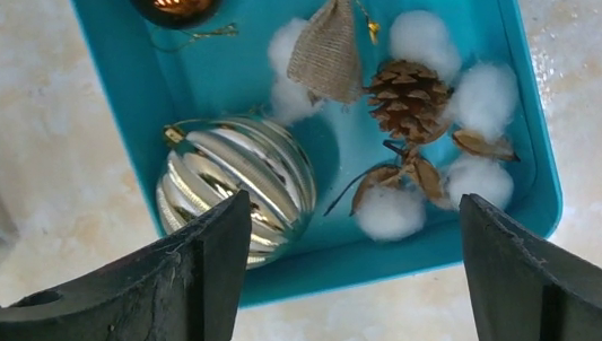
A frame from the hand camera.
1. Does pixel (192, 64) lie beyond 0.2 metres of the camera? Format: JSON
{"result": true}
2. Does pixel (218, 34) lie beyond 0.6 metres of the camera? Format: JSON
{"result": false}
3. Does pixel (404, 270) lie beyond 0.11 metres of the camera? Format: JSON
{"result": true}
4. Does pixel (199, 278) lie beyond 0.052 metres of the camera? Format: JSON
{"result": true}
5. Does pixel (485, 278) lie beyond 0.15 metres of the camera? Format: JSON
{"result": false}
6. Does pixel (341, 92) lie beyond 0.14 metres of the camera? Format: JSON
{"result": true}
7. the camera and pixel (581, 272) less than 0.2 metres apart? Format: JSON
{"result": true}
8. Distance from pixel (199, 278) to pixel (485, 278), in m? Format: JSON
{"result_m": 0.065}
